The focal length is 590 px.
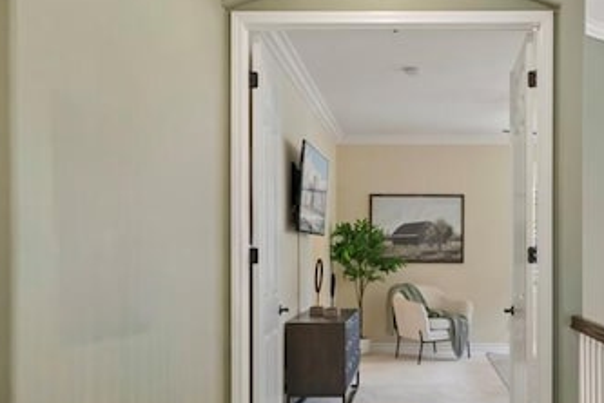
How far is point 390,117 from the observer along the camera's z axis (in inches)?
244

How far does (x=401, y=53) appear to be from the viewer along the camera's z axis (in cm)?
418

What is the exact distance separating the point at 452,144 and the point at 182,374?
547 cm

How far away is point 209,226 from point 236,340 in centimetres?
58

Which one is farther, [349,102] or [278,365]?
[349,102]

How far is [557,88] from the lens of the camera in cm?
273

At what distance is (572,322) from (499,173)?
15.3 ft

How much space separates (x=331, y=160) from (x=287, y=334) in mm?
3129

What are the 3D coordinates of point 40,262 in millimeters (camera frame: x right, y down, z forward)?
(-606, 152, 1527)

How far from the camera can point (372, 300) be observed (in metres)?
7.10

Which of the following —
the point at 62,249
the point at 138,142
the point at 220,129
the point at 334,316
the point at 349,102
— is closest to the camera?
the point at 62,249

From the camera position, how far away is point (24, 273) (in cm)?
147

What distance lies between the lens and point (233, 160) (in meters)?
3.01

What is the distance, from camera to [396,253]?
23.3 ft

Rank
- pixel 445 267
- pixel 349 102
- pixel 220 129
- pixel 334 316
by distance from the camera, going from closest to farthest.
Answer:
pixel 220 129, pixel 334 316, pixel 349 102, pixel 445 267

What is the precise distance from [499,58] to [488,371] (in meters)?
3.11

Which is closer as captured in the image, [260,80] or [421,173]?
[260,80]

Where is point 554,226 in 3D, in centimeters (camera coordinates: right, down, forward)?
(121, 11, 269)

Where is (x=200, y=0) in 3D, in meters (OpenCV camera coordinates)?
(-0.42, -0.86, 2.77)

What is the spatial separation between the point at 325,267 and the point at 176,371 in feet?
13.9

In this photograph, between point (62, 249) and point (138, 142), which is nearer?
point (62, 249)

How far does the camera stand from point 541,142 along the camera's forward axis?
8.99 feet

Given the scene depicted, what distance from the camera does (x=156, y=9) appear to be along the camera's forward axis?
2291mm
